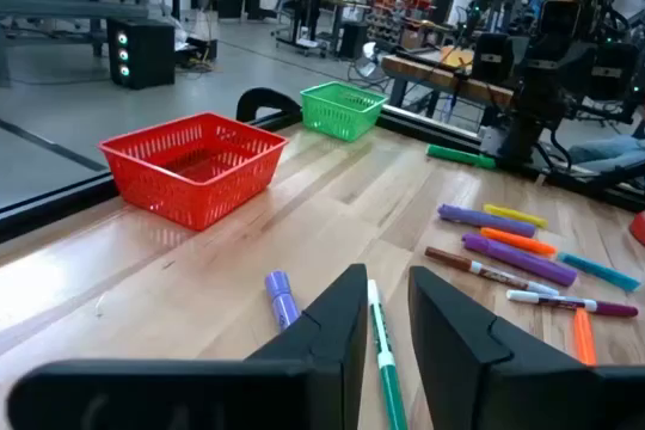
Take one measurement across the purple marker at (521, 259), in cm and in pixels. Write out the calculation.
Actual size ≈ 12.5 cm
Opposite edges: (462, 237), (574, 279)
Size in pixels = √((574 − 462)² + (279 − 237)²) = 120 px
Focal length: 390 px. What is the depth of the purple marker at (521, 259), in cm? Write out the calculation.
Distance from the camera = focal length × actual size ÷ size in pixels = 390 × 12.5 ÷ 120 = 40.6 cm
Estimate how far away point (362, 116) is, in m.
0.635
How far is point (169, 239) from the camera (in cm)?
33.4
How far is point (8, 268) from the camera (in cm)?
26.8
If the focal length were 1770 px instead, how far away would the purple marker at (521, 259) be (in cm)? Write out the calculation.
Distance from the camera = focal length × actual size ÷ size in pixels = 1770 × 12.5 ÷ 120 = 184.4 cm
